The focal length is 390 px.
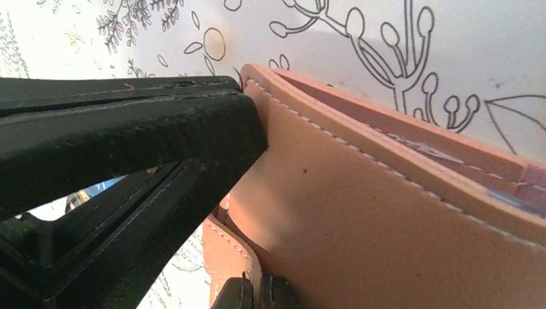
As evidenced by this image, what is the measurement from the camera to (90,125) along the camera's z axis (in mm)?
60

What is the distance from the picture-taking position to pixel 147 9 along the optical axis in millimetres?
120

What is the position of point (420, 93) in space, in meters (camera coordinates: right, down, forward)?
(0.027, -0.011, 0.072)

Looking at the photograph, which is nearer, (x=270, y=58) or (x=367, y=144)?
(x=367, y=144)

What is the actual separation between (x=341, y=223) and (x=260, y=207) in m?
0.022

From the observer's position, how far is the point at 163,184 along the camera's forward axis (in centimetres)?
8.3

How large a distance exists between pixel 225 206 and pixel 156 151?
0.116 ft

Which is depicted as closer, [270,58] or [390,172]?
[390,172]

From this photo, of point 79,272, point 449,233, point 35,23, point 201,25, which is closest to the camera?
point 449,233

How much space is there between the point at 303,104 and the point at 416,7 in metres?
0.025

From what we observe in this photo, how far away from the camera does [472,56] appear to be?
64 millimetres

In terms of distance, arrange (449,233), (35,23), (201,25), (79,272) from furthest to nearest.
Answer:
(35,23), (201,25), (79,272), (449,233)

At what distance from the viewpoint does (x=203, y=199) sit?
8.0 cm

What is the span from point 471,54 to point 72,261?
0.089 metres

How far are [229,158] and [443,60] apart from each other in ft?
0.142

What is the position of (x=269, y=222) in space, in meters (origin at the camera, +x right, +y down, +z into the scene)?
(-0.001, 0.015, 0.087)

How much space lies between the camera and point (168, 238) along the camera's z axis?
0.254 feet

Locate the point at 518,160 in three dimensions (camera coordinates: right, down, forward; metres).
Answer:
(0.039, 0.001, 0.063)

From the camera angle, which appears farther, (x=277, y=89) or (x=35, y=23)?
(x=35, y=23)

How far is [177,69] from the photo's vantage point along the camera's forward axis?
120 millimetres

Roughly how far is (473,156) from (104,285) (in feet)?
0.239

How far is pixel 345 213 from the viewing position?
71 mm

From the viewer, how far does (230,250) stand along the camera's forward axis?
97mm
